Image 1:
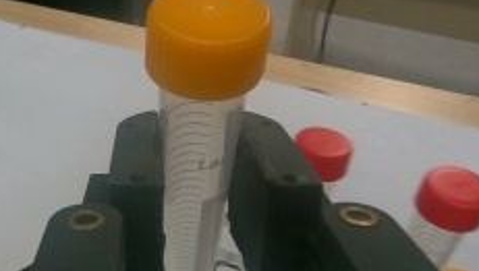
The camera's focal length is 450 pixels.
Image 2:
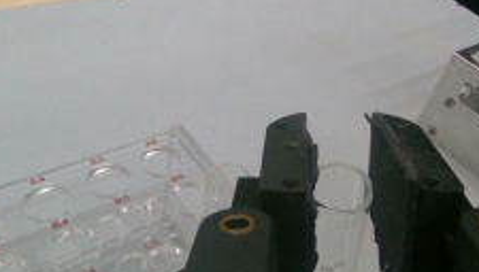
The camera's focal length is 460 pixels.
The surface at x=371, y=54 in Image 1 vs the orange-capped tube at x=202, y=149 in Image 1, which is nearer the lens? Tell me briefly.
That would be the orange-capped tube at x=202, y=149 in Image 1.
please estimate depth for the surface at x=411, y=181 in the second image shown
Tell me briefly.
Depth: 79 mm.
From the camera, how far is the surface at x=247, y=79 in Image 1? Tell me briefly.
I'd estimate 72 mm.
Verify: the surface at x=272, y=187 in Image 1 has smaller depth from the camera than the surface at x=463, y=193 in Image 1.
Yes
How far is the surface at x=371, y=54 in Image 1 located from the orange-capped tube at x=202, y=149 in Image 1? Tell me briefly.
The distance is about 2098 mm.
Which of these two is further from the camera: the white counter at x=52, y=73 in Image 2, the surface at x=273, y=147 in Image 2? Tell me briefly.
That would be the white counter at x=52, y=73 in Image 2.
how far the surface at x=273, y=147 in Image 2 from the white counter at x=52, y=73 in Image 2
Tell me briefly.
About 295 mm, straight-line.
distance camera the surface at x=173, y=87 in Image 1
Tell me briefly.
Close to 71 mm.
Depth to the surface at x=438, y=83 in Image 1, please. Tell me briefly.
It's roughly 1930 mm from the lens.
